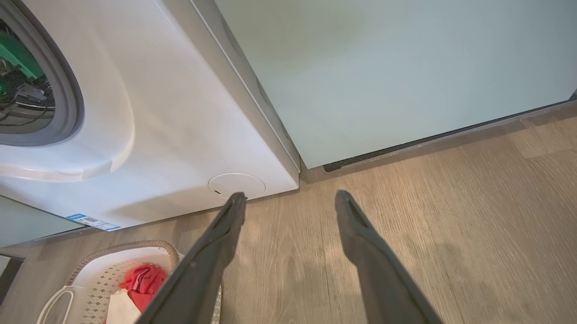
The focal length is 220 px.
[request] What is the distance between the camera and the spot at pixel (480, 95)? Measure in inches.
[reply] 11.4in
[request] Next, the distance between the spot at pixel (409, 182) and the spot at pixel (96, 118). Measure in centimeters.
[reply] 52.2cm
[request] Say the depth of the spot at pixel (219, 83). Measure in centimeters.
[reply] 24.5cm
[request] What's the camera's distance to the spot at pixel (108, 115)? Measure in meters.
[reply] 0.295m
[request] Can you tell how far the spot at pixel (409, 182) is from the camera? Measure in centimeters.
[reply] 41.3cm
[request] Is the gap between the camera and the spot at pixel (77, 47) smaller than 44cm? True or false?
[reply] true
